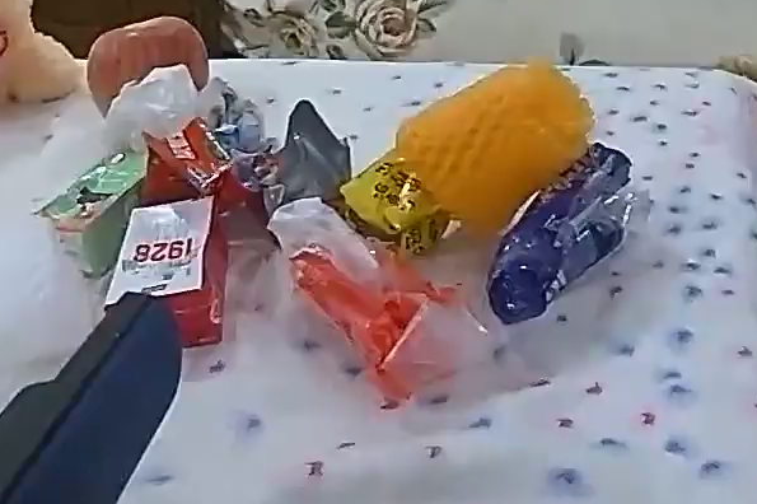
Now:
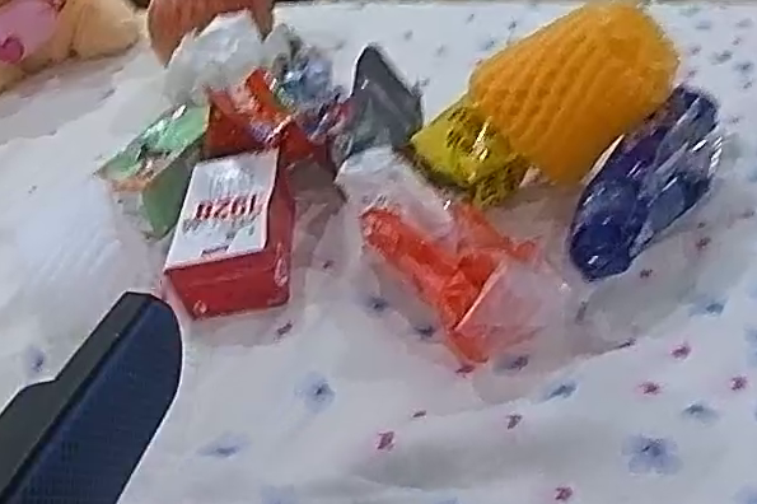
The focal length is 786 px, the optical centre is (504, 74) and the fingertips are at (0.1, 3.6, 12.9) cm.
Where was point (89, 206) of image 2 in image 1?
[29, 245]
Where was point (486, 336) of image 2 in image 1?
[409, 374]
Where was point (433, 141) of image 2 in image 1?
[361, 192]
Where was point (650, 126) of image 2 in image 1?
[566, 181]
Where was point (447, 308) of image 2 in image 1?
[372, 347]
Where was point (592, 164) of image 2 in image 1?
[510, 216]
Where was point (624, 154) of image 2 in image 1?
[540, 207]
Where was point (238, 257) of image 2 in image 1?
[175, 296]
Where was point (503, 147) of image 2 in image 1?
[426, 198]
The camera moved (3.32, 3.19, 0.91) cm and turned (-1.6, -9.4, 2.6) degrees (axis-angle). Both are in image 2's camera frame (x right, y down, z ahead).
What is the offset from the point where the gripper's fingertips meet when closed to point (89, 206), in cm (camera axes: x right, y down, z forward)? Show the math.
In image 1: (29, 245)
Lens distortion: too large to triangulate
Estimated depth ≈ 31.0 cm
Right of the camera ≈ -18.4 cm
Down from the camera ≈ 5.8 cm
Offset = (right, down, depth) - fingertips = (-18.4, 5.8, 31.0) - (0.1, 3.6, 12.9) = (-18.5, 2.2, 18.1) cm
Is that point where the fingertips would close? no
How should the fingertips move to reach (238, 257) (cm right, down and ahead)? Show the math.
In image 1: (175, 296)
Lens distortion: too large to triangulate
Estimated depth ≈ 30.6 cm
Right of the camera ≈ -11.0 cm
Down from the camera ≈ 7.6 cm
Offset = (right, down, depth) - fingertips = (-11.0, 7.6, 30.6) - (0.1, 3.6, 12.9) = (-11.1, 4.0, 17.7) cm
Is that point where the fingertips would close? no
